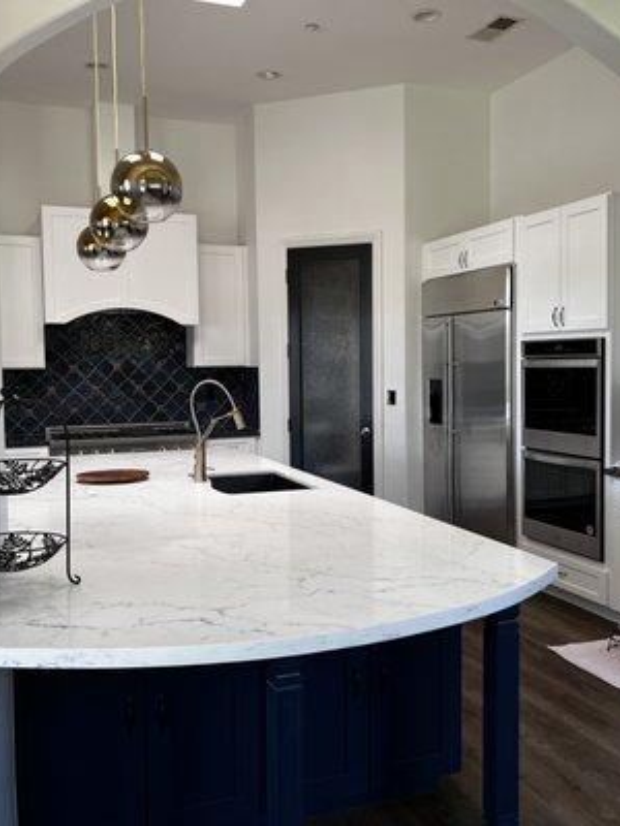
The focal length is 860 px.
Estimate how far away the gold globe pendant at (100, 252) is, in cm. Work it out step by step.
Edges: (78, 235), (120, 266)
Actual span ~ 23.7 cm
Span in the image = sqrt((120 - 78)**2 + (266 - 235)**2) = 52 px
Distance = focal length * actual span / span in the image = 860 * 23.7 / 52 = 392.0 cm
